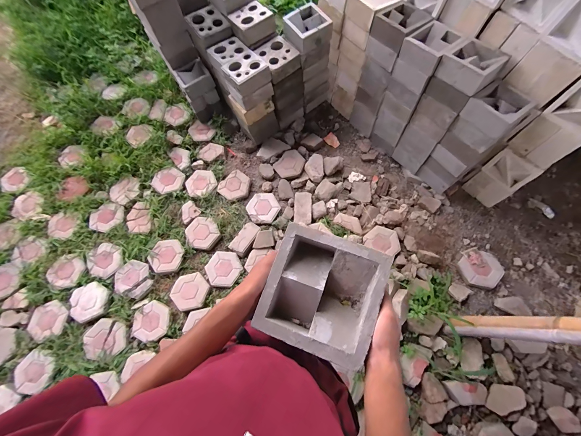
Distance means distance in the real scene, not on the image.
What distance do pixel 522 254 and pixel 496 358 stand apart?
626 mm

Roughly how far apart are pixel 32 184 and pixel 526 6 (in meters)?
2.698

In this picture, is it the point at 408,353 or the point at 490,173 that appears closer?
the point at 408,353

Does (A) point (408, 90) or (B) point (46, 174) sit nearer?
(A) point (408, 90)

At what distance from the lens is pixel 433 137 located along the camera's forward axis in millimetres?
1402

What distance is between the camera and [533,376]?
1322mm

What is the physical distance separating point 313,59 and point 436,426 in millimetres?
2057

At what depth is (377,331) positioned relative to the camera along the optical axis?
0.416 meters

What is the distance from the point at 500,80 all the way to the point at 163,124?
204.5 cm

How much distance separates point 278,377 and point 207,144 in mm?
1795

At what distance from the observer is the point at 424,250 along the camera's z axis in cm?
149.7

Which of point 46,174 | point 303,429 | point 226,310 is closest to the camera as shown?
point 303,429

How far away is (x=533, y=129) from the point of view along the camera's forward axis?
3.923 feet

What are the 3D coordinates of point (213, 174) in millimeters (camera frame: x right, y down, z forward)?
(-516, -292, 1720)

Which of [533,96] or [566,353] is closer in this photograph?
[533,96]

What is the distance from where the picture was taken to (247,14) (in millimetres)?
1456

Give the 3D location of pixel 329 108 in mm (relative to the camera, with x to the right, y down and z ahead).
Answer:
(291, -822, 1915)

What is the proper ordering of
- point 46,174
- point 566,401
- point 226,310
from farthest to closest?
point 46,174
point 566,401
point 226,310

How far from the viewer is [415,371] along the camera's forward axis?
1295 millimetres

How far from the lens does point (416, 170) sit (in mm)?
1603

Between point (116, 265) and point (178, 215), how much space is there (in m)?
0.442

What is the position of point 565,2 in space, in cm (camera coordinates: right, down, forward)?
(99.0, -77.4, 92.0)

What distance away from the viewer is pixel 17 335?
4.401 feet
